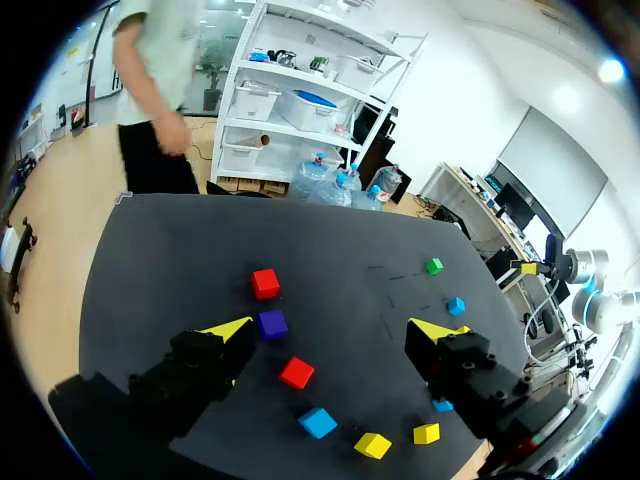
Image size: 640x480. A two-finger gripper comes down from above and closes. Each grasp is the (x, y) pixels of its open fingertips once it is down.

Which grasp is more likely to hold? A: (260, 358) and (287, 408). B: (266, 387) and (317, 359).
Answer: B

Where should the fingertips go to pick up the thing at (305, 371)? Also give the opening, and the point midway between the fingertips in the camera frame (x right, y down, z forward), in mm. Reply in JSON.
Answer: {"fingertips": [[275, 362], [310, 384]], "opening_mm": 53, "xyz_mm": [-45, 162, 224]}

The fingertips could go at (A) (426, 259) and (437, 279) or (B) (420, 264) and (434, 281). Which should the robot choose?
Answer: A

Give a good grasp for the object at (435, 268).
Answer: [[425, 260], [438, 277]]

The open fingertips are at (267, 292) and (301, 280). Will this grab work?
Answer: No

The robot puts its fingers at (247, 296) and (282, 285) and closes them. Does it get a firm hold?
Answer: Yes

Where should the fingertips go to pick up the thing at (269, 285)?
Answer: [[244, 296], [281, 279]]

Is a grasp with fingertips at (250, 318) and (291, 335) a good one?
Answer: Yes

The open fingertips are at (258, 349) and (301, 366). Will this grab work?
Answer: No

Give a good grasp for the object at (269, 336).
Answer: [[251, 331], [288, 324]]

